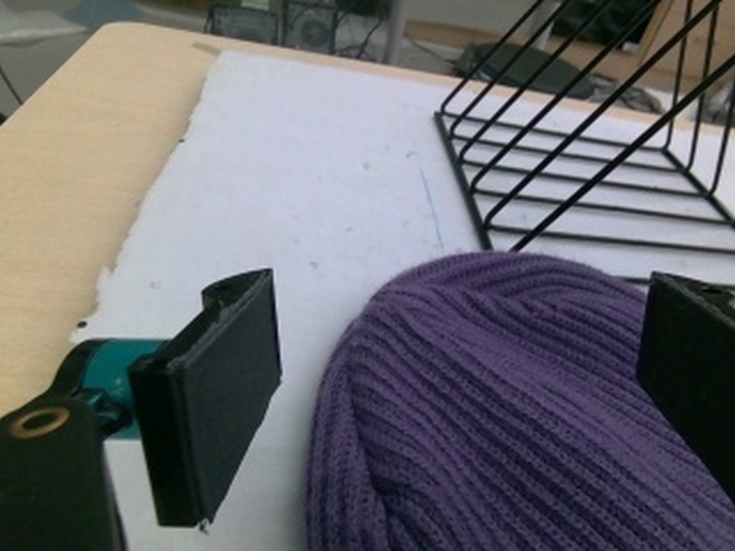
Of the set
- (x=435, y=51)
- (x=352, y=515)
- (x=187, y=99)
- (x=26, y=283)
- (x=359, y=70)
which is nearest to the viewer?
(x=352, y=515)

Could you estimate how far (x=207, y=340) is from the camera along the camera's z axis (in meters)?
0.073

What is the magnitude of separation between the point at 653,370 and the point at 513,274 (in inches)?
3.96

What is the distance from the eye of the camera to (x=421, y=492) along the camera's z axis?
123 millimetres

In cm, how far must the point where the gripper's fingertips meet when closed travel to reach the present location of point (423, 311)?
5.7

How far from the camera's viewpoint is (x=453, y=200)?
10.69 inches

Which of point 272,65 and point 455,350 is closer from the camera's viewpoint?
point 455,350

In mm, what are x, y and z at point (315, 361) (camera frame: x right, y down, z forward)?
(-18, 31, 181)

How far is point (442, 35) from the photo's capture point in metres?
2.457

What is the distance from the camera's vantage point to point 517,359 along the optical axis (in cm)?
16.6

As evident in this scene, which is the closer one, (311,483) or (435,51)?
(311,483)

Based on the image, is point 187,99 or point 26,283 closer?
point 26,283

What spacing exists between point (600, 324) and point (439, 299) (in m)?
0.060

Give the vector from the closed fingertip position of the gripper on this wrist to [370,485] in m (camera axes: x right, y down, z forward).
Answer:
(-0.019, 0.047, 0.017)

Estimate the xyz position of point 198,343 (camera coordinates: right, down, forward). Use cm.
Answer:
(-2.3, 0.9, 7.1)

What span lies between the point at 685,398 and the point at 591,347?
0.095 meters

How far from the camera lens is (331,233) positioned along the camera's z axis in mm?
235

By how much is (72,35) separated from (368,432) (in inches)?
85.02

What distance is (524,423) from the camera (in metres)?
0.138

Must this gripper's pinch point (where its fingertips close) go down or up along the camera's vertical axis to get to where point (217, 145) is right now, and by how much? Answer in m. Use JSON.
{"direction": "up", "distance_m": 0.077}

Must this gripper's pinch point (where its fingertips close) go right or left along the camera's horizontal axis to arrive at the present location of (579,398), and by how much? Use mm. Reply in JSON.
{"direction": "right", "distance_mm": 50}

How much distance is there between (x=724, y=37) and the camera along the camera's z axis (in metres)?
2.447

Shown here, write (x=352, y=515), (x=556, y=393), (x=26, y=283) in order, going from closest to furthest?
1. (x=352, y=515)
2. (x=556, y=393)
3. (x=26, y=283)

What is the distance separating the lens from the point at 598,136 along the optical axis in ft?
1.216

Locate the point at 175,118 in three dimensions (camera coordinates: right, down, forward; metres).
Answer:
(-0.115, -0.095, 0.312)

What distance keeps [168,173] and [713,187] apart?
13.55 inches
